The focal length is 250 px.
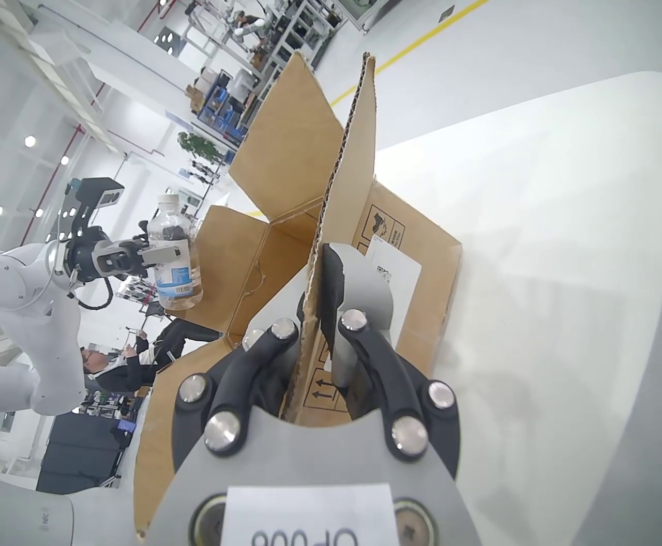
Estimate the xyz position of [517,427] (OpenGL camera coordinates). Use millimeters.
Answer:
(177, -143, -206)

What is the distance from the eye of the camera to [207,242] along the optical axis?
41.8cm

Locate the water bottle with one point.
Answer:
(177,277)

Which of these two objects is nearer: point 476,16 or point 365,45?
point 476,16

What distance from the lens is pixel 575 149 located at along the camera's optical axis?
0.811 ft

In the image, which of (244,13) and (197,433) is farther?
(244,13)

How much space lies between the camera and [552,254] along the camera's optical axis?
0.235m

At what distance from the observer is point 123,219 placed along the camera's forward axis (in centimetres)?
493.2

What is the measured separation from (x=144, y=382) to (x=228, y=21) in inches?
199.56

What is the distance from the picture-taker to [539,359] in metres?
0.214

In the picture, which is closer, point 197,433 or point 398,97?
point 197,433

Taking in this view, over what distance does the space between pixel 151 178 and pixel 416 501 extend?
6695 millimetres

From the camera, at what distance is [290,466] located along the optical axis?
53 millimetres

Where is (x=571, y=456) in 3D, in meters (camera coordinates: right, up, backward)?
(0.198, -0.148, -0.170)

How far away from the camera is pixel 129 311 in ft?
14.862

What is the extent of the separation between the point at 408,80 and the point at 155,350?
9.793 feet

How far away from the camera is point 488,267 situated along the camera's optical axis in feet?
0.934

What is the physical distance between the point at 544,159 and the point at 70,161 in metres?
6.806
